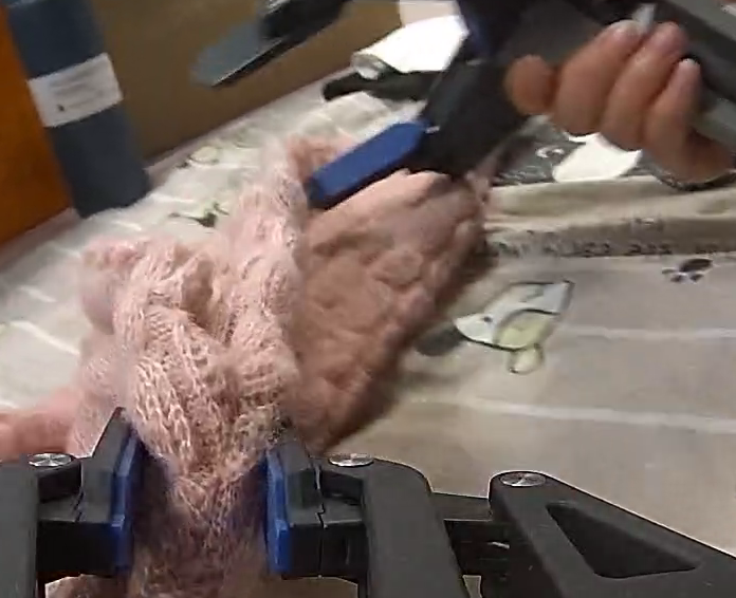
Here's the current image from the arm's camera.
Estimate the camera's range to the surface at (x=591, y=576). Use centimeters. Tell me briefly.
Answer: The surface at (x=591, y=576) sits 7.7 centimeters from the camera.
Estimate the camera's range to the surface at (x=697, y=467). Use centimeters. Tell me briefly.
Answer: The surface at (x=697, y=467) sits 19.5 centimeters from the camera.
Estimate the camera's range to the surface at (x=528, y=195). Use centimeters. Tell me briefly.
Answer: The surface at (x=528, y=195) sits 38.0 centimeters from the camera.
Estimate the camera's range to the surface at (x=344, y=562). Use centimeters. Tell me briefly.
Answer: The surface at (x=344, y=562) sits 10.0 centimeters from the camera.
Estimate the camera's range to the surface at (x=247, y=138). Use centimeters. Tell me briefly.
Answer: The surface at (x=247, y=138) sits 63.2 centimeters from the camera.
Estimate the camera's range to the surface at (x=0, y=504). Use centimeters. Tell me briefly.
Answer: The surface at (x=0, y=504) sits 8.4 centimeters from the camera.
